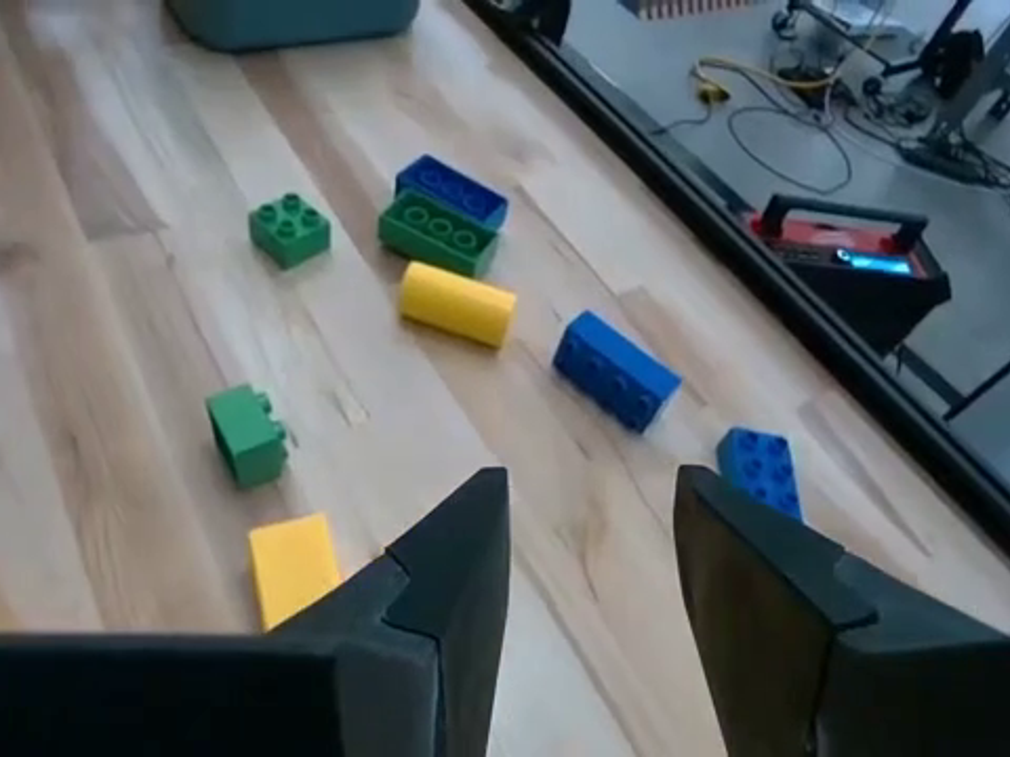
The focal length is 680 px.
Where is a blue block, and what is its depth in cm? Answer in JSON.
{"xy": [609, 369], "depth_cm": 35.4}
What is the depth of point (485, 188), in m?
0.43
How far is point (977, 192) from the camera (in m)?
2.64
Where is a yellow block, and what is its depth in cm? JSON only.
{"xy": [455, 303], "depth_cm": 36.4}
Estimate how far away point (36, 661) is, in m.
0.04
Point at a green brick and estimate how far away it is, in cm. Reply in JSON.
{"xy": [426, 232], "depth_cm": 40.4}
